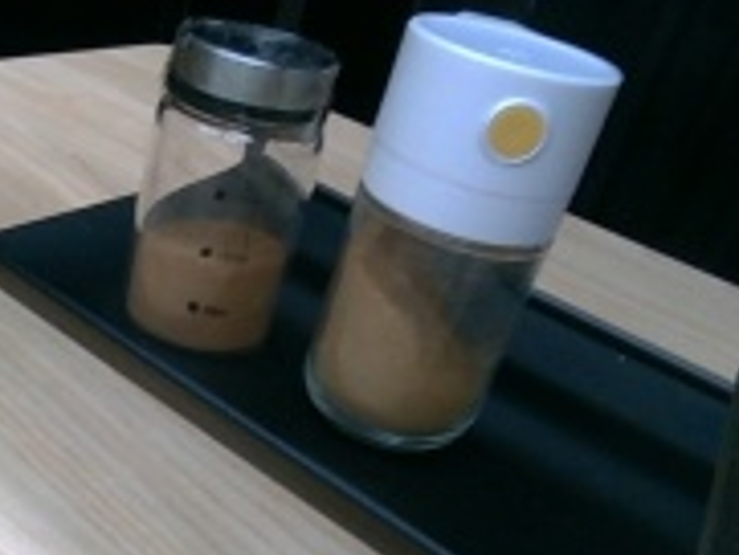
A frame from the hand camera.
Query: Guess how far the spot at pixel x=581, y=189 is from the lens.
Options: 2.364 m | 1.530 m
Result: 2.364 m
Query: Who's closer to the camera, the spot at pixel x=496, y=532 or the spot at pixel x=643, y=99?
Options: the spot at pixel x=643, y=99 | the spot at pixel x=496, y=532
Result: the spot at pixel x=496, y=532
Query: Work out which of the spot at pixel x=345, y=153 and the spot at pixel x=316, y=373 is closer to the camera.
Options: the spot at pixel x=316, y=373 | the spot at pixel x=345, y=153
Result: the spot at pixel x=316, y=373
